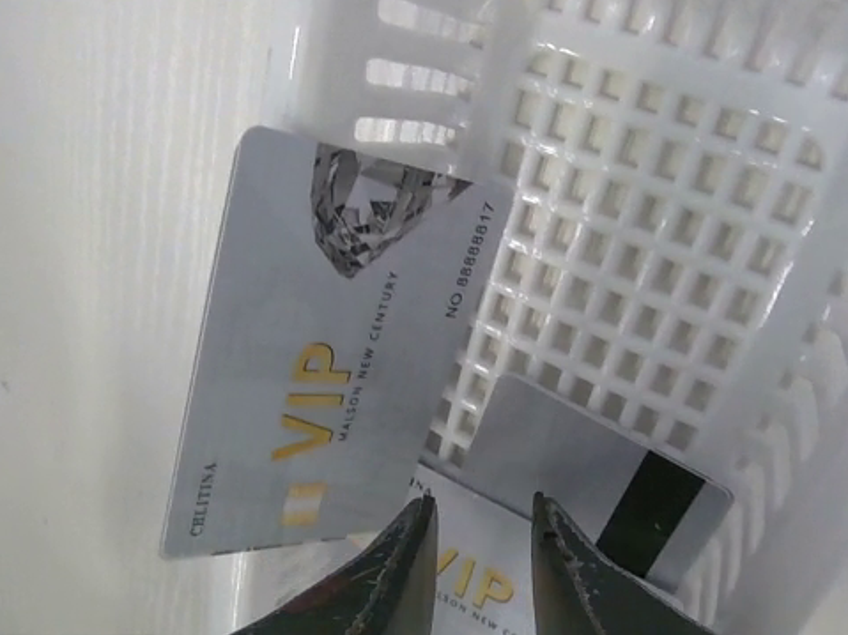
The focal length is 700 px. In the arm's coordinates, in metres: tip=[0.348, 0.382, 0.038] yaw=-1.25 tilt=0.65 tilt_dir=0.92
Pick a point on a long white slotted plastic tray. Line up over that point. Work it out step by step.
Long white slotted plastic tray: pixel (786, 191)
Where the gripper would land: (510, 483)
Error right in the image ≈ 0.051 m
Error up in the image ≈ 0.066 m
Image right, in the arm's axes = (cos(yaw), sin(yaw)) = (cos(-1.25), sin(-1.25)) = (0.315, -0.949)
Image up, in the arm's axes = (-sin(yaw), cos(yaw)) = (0.949, 0.315)
Move = error right × image right + error up × image up = 0.051 × (0.315, -0.949) + 0.066 × (0.949, 0.315) = (0.079, -0.028) m
New position = tip + move = (0.348, 0.382) + (0.079, -0.028) = (0.427, 0.354) m
Length of the move = √(0.079² + (-0.028)²) = 0.084 m
Lined up to begin with (within 0.02 m)? 0.084 ≥ 0.02, so no
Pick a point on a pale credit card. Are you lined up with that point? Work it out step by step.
Pale credit card: pixel (353, 262)
Where the gripper would land: (510, 483)
Error right in the image ≈ -0.019 m
Error up in the image ≈ 0.053 m
Image right, in the arm's axes = (cos(yaw), sin(yaw)) = (cos(-1.25), sin(-1.25)) = (0.315, -0.949)
Image up, in the arm's axes = (-sin(yaw), cos(yaw)) = (0.949, 0.315)
Move = error right × image right + error up × image up = -0.019 × (0.315, -0.949) + 0.053 × (0.949, 0.315) = (0.044, 0.035) m
New position = tip + move = (0.348, 0.382) + (0.044, 0.035) = (0.392, 0.417) m
Length of the move = √(0.044² + 0.035²) = 0.056 m
Lined up (within 0.02 m)? 0.056 ≥ 0.02, so no
